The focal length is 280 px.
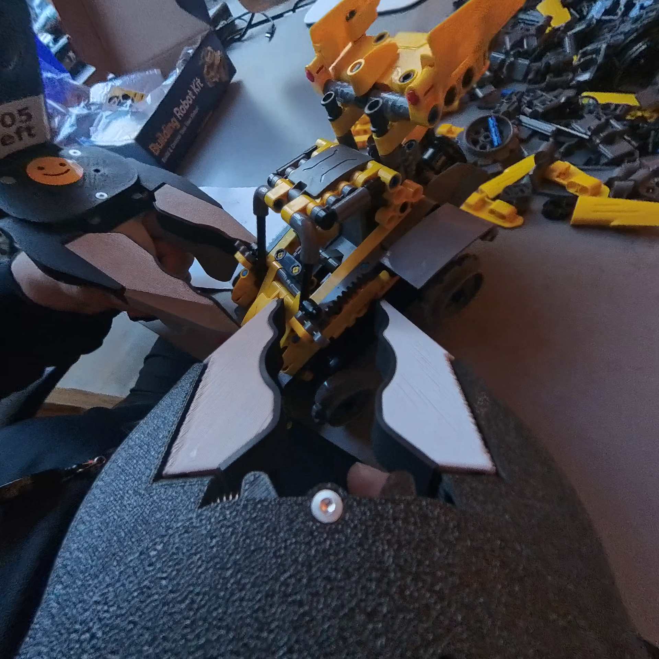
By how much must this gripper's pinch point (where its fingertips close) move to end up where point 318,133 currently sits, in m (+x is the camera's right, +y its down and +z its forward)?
(-0.012, -0.203, 0.153)

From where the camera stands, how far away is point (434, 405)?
0.254ft

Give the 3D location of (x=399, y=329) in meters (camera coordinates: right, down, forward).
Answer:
(0.028, 0.000, 0.110)

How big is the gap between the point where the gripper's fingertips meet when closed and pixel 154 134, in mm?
413

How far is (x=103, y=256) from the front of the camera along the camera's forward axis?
5.83 inches

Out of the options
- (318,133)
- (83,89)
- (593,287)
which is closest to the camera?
(593,287)

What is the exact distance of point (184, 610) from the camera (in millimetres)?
40

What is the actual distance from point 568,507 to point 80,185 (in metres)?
0.251

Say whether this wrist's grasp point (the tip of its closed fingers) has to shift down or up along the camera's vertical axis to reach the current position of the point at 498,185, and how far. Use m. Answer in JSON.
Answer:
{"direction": "up", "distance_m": 0.081}

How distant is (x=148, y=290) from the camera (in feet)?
0.479

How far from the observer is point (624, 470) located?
0.375ft

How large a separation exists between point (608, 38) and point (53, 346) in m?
0.499

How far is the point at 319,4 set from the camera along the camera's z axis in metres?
0.442

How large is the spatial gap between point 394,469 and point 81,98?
0.801 metres

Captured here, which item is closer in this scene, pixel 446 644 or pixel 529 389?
pixel 446 644

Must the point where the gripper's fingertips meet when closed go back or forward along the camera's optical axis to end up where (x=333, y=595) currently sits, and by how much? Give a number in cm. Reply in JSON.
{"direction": "back", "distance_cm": 11.1}

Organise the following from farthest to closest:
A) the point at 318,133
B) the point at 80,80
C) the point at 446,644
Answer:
1. the point at 80,80
2. the point at 318,133
3. the point at 446,644

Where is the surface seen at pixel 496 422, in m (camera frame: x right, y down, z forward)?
(0.044, 0.024, 0.073)

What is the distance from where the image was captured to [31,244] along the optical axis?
0.461 feet

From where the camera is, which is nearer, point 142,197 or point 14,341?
point 142,197

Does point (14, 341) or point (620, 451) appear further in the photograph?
point (14, 341)

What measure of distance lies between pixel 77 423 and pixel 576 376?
379 millimetres

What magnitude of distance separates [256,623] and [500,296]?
0.176 m

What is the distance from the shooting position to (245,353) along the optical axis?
0.096 m

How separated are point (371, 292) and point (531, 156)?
0.153m

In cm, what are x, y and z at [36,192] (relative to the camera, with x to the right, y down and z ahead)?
(-16.0, -7.5, 15.1)

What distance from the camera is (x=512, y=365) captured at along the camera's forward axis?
0.476ft
